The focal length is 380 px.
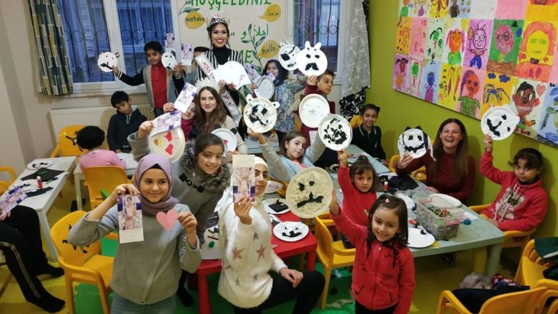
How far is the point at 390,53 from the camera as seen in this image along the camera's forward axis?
185 inches

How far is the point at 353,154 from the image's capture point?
3.86 meters

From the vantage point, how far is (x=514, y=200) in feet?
9.36

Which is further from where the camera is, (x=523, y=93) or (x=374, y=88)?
(x=374, y=88)

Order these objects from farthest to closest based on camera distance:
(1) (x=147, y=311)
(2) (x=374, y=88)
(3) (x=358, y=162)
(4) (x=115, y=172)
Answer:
(2) (x=374, y=88)
(4) (x=115, y=172)
(3) (x=358, y=162)
(1) (x=147, y=311)

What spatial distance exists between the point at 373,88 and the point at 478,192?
2.25 meters

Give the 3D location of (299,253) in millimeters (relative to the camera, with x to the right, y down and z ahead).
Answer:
(128, 610, 2387)

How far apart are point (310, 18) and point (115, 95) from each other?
2.74 m

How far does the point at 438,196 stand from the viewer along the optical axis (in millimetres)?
2920

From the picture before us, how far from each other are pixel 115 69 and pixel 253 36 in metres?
1.79

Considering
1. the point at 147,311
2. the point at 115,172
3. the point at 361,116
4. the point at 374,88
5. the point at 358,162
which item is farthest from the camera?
the point at 374,88

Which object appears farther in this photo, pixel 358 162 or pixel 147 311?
pixel 358 162

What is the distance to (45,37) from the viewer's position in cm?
436

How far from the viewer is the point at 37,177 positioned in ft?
10.7

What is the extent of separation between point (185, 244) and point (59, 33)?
3717mm

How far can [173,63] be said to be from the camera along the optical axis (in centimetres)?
432

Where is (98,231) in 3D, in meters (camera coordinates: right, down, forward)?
(-0.90, 0.37, 1.89)

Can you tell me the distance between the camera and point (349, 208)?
2570mm

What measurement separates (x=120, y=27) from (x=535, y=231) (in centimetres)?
493

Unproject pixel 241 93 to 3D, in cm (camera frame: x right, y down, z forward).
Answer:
(-43, -74, 437)

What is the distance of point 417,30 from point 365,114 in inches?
42.0

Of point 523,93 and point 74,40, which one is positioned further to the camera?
point 74,40

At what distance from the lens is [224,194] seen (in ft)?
9.20
